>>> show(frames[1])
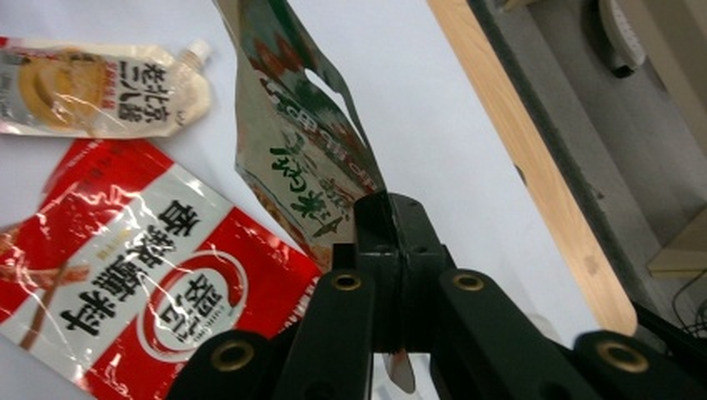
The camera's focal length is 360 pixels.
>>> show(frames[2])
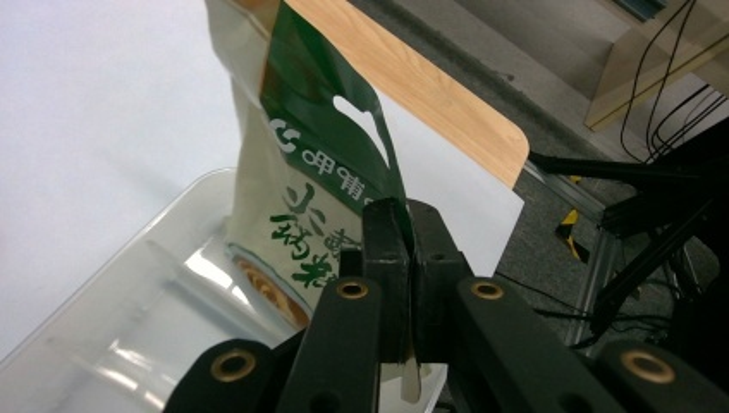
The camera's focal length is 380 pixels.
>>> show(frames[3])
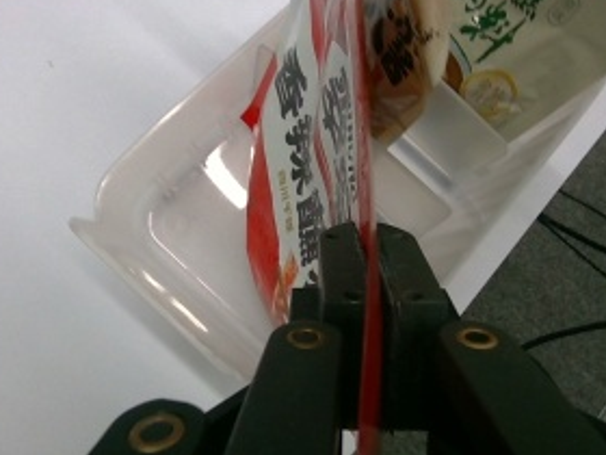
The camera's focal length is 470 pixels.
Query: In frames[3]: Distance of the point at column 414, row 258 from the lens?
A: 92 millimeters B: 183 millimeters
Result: A
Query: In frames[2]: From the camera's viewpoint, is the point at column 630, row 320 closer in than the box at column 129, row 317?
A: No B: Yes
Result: A
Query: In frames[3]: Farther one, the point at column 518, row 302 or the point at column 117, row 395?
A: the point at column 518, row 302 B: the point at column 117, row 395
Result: A
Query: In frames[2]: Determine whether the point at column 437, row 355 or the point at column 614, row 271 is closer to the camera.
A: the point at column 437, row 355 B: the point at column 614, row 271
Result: A
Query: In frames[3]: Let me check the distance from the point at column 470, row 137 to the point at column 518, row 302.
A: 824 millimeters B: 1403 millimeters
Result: A
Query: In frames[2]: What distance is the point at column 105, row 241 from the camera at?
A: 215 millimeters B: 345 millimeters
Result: A
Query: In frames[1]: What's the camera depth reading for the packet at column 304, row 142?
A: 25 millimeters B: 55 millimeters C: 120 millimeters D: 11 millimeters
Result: C
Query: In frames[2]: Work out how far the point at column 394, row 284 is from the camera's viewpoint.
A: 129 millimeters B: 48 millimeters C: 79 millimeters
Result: C
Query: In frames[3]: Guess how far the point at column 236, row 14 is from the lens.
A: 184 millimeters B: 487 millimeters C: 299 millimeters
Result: C
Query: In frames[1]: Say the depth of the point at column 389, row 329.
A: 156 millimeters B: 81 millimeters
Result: B
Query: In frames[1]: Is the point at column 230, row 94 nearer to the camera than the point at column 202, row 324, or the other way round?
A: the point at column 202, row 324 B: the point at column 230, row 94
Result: A
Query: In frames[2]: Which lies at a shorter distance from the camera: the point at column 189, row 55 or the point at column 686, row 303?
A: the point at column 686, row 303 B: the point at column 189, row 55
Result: B
